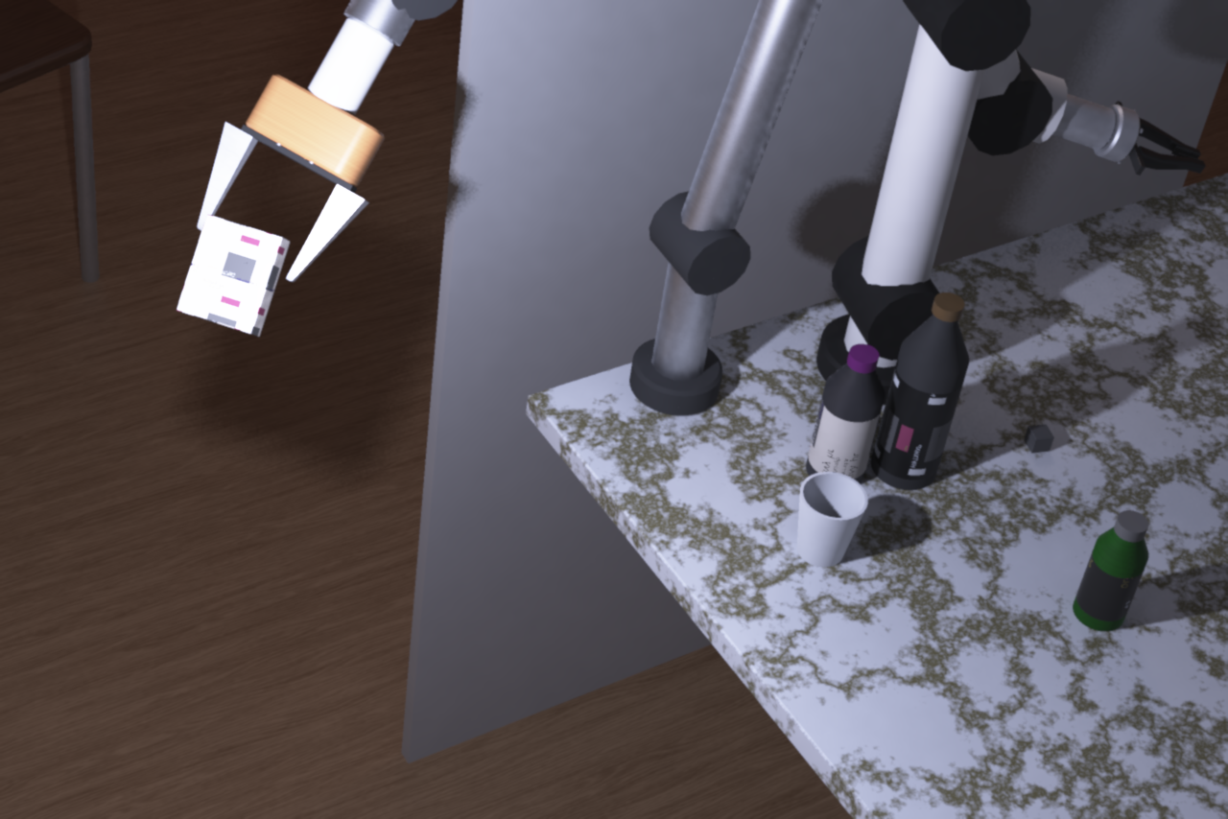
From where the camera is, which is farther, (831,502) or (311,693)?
(311,693)

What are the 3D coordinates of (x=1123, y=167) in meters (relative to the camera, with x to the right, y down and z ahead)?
(0.680, -0.323, 2.988)

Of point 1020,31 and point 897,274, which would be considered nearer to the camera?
point 1020,31

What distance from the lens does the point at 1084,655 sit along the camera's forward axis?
217.3 cm

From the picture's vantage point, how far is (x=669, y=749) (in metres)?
3.04

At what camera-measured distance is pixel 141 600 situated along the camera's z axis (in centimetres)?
313.0

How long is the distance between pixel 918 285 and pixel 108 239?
1.80 meters

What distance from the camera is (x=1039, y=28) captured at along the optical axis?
2.70 meters

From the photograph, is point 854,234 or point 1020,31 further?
point 854,234

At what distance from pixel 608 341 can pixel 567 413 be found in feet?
1.01

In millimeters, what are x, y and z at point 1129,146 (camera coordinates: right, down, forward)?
(539, -275, 2344)

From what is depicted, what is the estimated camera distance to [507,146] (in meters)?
2.34

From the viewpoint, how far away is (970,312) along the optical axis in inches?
100.49

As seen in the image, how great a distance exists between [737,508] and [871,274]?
290 millimetres

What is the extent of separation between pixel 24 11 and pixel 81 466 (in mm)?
689

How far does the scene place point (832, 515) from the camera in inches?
88.06

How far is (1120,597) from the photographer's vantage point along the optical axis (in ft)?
7.11

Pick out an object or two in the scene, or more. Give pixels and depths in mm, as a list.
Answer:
- bottle (922, 399): 2236 mm
